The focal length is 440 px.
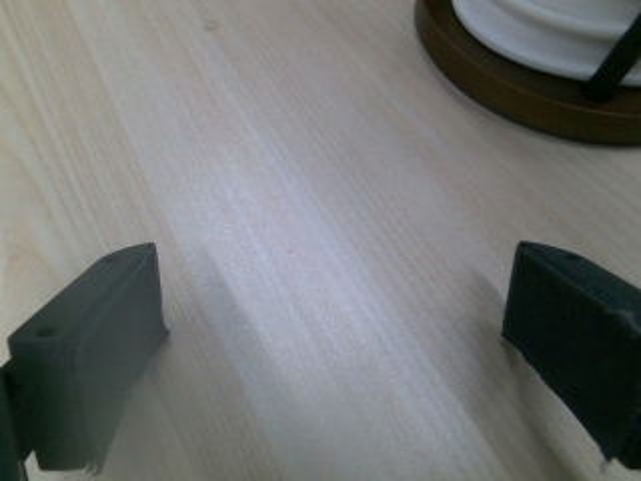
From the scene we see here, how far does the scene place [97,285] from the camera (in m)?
0.070

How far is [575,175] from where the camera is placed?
0.127 m

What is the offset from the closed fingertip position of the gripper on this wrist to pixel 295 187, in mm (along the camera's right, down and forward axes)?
(-9, -23, 8)

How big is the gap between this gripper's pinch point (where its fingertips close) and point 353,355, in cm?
2.3

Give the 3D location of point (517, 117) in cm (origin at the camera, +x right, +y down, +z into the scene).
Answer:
(5.8, -3.7, 13.2)

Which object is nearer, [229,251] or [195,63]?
[229,251]

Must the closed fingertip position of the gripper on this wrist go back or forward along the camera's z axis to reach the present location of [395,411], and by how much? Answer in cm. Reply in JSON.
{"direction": "back", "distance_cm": 1.8}

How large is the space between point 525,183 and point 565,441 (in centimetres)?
6.7

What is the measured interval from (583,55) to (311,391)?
0.370ft

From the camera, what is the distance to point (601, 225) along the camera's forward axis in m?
0.119

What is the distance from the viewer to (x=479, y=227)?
0.118 m

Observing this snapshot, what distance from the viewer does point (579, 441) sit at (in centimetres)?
9.4

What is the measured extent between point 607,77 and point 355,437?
4.42 inches

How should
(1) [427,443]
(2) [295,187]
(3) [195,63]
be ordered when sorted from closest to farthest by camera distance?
(1) [427,443] → (2) [295,187] → (3) [195,63]

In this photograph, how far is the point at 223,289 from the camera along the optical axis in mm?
106

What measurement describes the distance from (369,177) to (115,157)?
74mm

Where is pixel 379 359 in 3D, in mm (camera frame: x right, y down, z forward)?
(13, 27, 100)

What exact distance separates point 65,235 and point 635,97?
0.525 ft

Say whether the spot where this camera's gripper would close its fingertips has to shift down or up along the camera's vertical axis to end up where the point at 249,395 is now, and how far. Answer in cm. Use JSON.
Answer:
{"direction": "down", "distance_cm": 2.6}

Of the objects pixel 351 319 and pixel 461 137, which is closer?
pixel 351 319

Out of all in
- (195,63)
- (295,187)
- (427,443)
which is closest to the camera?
(427,443)

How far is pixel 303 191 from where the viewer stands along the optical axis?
0.395 feet

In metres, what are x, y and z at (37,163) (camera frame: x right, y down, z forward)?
(-0.082, -0.022, 0.121)

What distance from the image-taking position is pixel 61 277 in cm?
10.5

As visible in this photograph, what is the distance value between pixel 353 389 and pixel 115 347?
0.052 meters

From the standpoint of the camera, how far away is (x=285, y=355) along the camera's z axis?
3.90 inches

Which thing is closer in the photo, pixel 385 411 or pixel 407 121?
pixel 385 411
